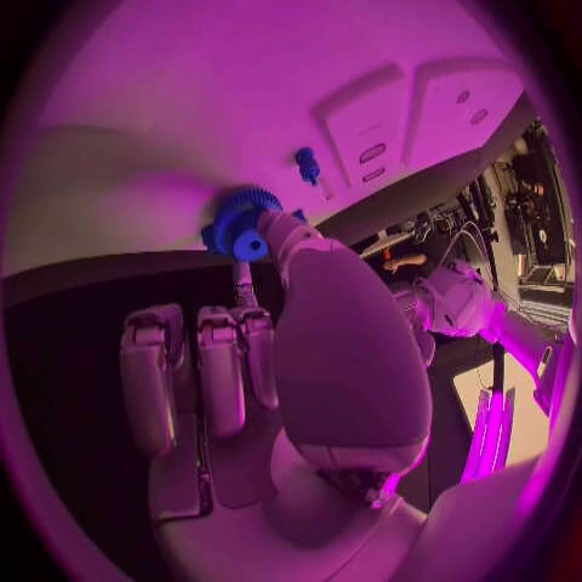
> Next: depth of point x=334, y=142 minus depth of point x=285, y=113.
0.022 m
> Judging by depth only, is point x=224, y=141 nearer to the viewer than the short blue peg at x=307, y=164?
yes
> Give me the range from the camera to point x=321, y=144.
0.094 m
